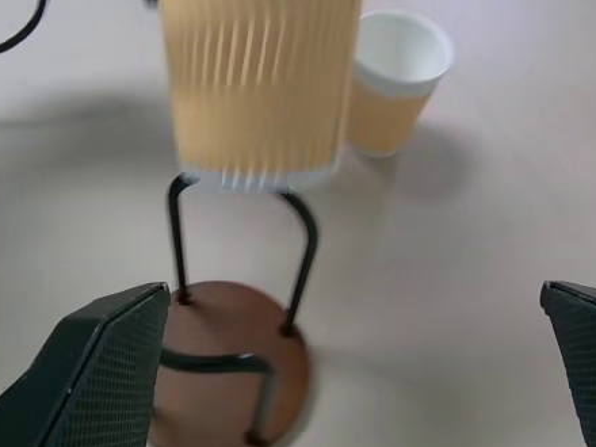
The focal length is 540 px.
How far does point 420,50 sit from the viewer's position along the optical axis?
1.218ft

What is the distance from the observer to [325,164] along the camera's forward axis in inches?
6.85

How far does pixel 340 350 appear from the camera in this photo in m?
0.312

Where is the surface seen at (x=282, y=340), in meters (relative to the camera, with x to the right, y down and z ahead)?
(-0.009, 0.067, 0.306)

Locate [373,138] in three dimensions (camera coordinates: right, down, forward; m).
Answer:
(0.054, -0.061, 0.386)

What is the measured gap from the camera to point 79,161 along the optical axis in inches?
14.47

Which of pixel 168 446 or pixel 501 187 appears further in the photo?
pixel 501 187

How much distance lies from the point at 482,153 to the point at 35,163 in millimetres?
328

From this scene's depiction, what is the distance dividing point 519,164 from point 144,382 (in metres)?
0.394

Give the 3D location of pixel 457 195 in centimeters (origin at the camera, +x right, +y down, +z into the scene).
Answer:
(11.7, -2.0, 39.4)

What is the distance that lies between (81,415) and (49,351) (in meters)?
0.011

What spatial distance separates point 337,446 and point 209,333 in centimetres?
9.3

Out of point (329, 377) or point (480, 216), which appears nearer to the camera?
point (329, 377)

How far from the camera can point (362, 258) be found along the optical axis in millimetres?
351

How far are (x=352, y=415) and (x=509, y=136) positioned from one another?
0.878 feet

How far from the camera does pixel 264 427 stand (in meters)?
0.277

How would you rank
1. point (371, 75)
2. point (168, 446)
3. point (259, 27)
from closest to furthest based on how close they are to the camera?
point (259, 27) → point (168, 446) → point (371, 75)

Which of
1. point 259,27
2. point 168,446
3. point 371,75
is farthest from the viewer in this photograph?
point 371,75

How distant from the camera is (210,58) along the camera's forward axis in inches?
5.94

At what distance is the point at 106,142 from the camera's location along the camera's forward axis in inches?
14.91

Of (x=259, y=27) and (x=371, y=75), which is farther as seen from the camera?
(x=371, y=75)

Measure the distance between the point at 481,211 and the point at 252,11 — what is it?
29.0cm

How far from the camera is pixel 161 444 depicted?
26.8 centimetres
